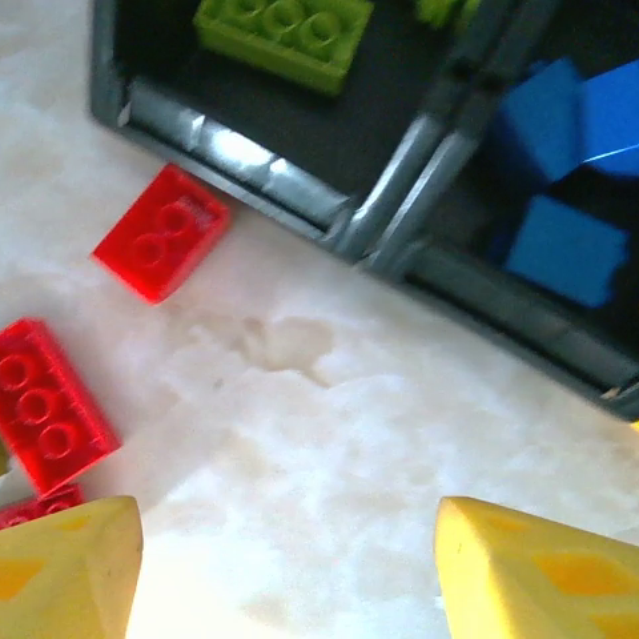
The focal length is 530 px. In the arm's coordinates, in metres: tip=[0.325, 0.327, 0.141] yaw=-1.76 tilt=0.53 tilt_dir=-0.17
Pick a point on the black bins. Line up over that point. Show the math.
Black bins: pixel (245, 153)
Spot straight below the gripper: (290, 432)
Offset right in the image ≈ -0.016 m
Offset up in the image ≈ 0.106 m
Image right, in the arm's axes = (cos(yaw), sin(yaw)) = (cos(-1.76), sin(-1.76)) = (-0.188, -0.982)
Image up, in the arm's axes = (-sin(yaw), cos(yaw)) = (0.982, -0.188)
Move = offset right × image right + offset up × image up = -0.016 × (-0.188, -0.982) + 0.106 × (0.982, -0.188) = (0.107, -0.004) m
Goal = tip + move = (0.325, 0.327) + (0.107, -0.004) = (0.432, 0.323) m
Distance to move = √(0.107² + (-0.004)²) = 0.107 m
Lined up already (within 0.02 m)? 0.107 ≥ 0.02, so no
